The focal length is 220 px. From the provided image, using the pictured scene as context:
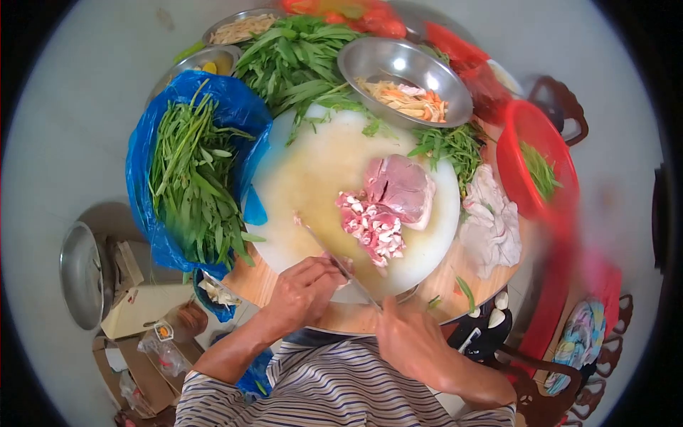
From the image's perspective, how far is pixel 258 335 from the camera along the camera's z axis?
0.298m

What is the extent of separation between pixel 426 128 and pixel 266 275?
416 millimetres

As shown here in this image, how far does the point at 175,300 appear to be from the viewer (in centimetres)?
125.2

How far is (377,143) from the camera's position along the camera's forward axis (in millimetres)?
413

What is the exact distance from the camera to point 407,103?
1.294 feet

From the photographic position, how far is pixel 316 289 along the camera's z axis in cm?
28.4

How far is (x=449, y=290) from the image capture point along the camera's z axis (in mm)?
387

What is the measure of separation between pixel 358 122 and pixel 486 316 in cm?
87.6

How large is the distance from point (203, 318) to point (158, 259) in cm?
90.4

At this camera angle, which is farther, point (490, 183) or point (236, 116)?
point (490, 183)

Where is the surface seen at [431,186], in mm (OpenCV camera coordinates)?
(178, -59, 371)

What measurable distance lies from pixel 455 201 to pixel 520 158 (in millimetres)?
189

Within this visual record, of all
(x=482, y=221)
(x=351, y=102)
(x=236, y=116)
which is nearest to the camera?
(x=236, y=116)

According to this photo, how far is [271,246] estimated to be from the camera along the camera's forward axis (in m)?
0.356

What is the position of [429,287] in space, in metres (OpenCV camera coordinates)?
(0.186, 0.135, 0.386)

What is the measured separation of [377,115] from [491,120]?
40.8cm

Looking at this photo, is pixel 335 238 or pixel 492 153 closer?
pixel 335 238

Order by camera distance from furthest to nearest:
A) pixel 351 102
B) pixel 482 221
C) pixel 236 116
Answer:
1. pixel 351 102
2. pixel 482 221
3. pixel 236 116

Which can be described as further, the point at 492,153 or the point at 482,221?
the point at 492,153

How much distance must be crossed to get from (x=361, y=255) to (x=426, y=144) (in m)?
0.256

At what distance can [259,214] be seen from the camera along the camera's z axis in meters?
0.361

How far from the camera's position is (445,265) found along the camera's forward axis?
1.295ft

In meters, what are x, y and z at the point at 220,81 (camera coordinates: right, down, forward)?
(-0.200, -0.239, 0.292)
